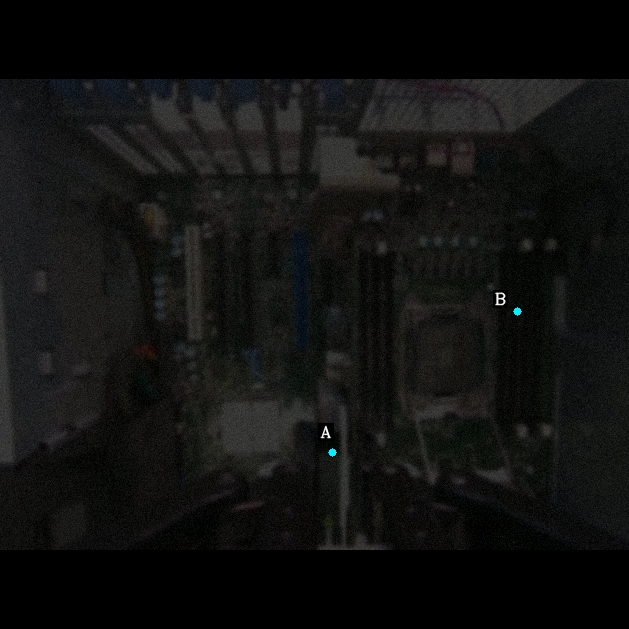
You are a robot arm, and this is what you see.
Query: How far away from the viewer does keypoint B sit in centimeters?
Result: 31.3 centimetres
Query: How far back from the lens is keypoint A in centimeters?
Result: 13.1 centimetres
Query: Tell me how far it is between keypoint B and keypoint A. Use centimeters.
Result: 24.7 centimetres
